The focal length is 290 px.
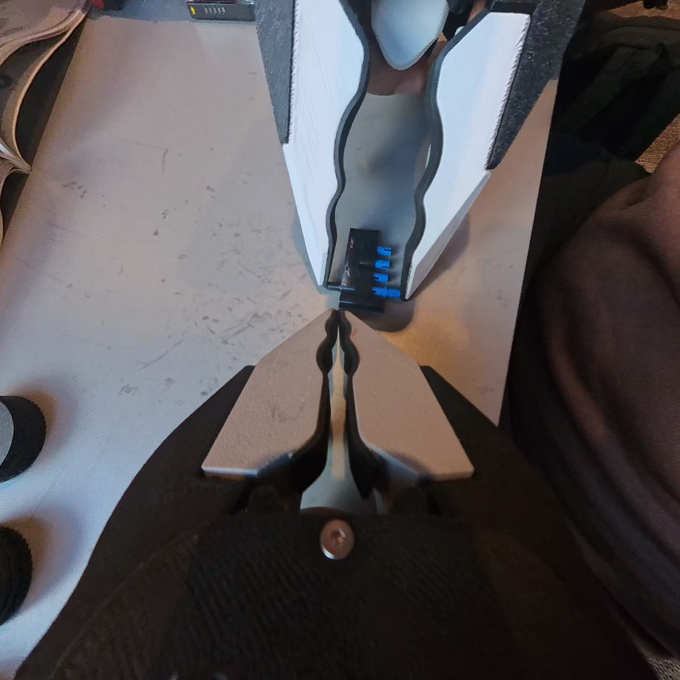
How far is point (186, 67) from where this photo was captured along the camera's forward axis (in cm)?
20.3

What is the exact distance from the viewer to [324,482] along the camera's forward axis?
13.5 cm

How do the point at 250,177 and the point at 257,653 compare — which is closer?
the point at 257,653

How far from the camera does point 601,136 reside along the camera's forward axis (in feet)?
2.085

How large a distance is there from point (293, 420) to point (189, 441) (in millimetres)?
26

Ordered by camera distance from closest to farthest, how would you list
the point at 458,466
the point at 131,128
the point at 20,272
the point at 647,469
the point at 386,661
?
the point at 386,661, the point at 458,466, the point at 647,469, the point at 20,272, the point at 131,128

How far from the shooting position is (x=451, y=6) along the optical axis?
92 millimetres

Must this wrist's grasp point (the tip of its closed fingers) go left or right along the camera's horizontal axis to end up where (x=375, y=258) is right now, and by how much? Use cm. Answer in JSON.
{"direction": "right", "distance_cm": 1.9}

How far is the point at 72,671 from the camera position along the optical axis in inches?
1.46

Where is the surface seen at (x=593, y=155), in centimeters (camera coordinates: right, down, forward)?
(23.8, -17.3, 26.8)

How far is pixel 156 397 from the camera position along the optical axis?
0.488 feet

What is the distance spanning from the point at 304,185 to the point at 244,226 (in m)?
0.067

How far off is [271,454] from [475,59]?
13.3 cm

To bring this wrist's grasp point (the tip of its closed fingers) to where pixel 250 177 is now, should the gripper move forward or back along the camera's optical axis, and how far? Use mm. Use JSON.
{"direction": "forward", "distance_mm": 27}

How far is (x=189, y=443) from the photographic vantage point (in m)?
0.070

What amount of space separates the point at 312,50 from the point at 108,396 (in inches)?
7.00

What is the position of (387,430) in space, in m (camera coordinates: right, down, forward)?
(0.012, 0.023, 0.074)

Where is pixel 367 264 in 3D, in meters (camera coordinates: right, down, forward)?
(0.015, -0.040, 0.153)

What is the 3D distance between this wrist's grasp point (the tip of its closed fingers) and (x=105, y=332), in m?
0.131

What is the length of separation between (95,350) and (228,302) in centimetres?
7.7

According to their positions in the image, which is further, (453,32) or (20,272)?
(20,272)

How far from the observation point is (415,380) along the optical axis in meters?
0.090

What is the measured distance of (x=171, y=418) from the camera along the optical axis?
14.6cm

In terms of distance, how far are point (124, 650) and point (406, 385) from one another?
7.6cm

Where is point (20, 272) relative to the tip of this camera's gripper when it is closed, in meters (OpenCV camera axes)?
(-0.190, -0.025, 0.017)

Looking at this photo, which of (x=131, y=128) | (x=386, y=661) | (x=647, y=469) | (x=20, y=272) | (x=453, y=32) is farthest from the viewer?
(x=131, y=128)

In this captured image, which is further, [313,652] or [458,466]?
[458,466]
